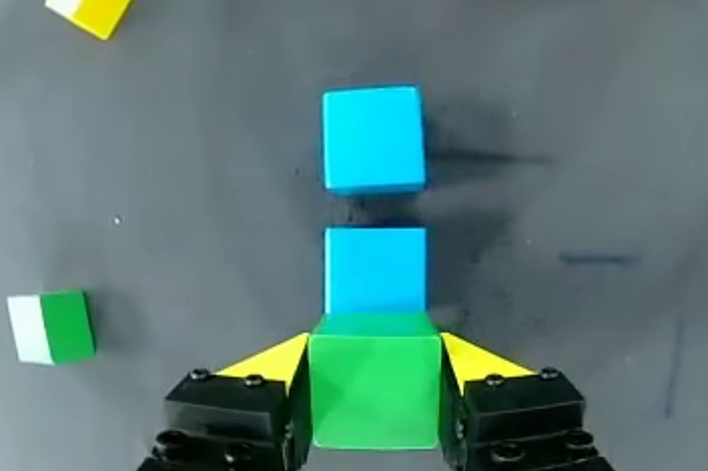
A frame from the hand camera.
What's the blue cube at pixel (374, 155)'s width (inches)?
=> Roughly 1.2 in.
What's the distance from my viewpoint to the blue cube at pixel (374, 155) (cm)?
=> I'd estimate 12.5 cm.
